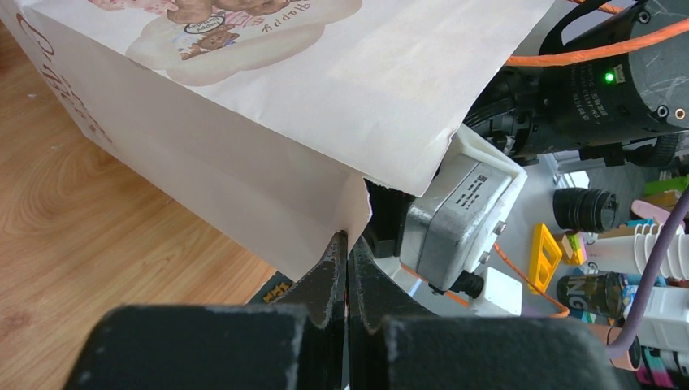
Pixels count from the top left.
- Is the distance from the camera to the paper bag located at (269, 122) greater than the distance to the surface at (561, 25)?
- No
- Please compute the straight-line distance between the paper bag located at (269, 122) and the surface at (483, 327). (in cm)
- ~10.4cm
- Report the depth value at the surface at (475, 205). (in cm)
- ~13.5cm
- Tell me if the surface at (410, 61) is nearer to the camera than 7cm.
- No
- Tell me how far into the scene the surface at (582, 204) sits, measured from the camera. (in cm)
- ~69.9cm
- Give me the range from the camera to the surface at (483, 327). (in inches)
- ~1.3in
